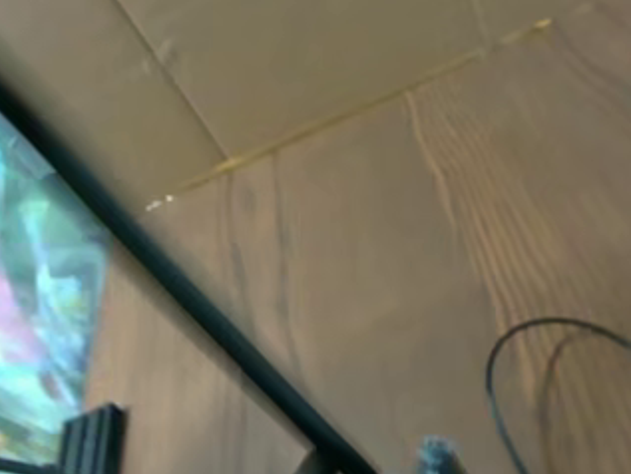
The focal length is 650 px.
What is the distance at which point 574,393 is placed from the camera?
0.470m

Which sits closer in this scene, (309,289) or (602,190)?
(602,190)

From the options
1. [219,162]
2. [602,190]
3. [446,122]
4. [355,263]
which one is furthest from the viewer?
[219,162]

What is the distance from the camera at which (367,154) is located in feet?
2.653

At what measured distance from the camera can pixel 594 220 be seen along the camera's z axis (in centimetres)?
57.5

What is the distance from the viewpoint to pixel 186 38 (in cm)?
81.6

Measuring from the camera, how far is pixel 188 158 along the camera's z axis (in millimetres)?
921

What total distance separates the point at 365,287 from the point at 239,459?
204 millimetres

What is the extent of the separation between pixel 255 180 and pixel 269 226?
0.112 metres

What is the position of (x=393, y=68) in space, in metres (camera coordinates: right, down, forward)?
(0.103, -0.220, 0.858)

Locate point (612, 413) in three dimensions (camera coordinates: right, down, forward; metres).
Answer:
(0.215, 0.128, 0.446)

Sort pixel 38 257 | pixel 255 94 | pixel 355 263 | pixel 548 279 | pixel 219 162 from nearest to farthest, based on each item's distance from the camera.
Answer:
pixel 548 279
pixel 355 263
pixel 255 94
pixel 219 162
pixel 38 257

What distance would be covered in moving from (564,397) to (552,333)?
0.060m

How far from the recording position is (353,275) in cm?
66.8

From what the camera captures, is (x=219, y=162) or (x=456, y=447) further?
(x=219, y=162)

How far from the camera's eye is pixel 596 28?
0.778m

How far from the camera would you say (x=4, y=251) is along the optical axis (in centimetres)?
100.7

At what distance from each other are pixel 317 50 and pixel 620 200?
0.427 metres

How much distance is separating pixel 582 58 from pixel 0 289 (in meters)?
0.913

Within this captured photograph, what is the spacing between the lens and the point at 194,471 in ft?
1.924

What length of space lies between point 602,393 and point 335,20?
0.552 metres

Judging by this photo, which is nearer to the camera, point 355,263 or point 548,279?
point 548,279

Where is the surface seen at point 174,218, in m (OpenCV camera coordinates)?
(-0.193, -0.025, 0.909)
